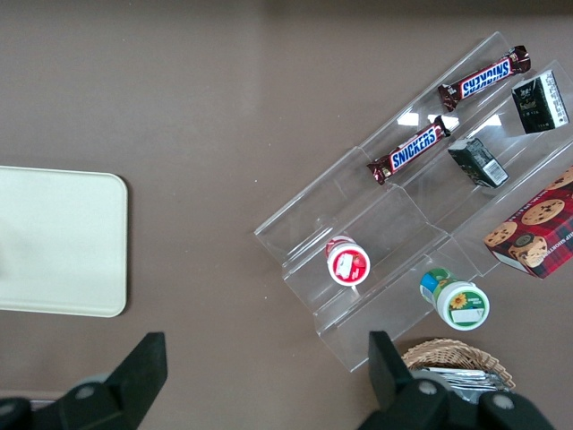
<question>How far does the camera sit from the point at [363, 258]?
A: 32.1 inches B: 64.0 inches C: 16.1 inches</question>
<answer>C</answer>
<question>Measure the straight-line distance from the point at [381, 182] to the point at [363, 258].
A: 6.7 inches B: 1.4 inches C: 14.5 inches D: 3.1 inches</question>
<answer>A</answer>
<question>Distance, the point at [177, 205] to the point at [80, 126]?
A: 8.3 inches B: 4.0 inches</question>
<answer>A</answer>
